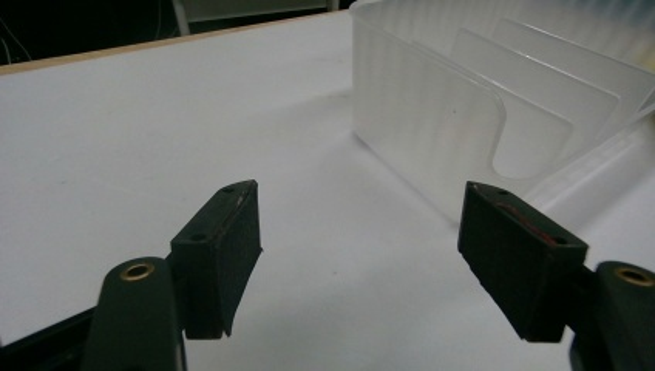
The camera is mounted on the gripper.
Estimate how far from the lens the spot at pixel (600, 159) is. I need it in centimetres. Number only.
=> 26.1
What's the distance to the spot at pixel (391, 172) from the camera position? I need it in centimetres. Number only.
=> 23.9
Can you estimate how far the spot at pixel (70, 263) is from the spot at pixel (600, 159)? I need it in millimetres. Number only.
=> 366
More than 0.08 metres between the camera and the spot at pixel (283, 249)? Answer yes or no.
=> yes
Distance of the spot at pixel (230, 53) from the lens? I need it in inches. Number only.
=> 14.1
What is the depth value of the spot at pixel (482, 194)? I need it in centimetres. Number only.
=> 9.1
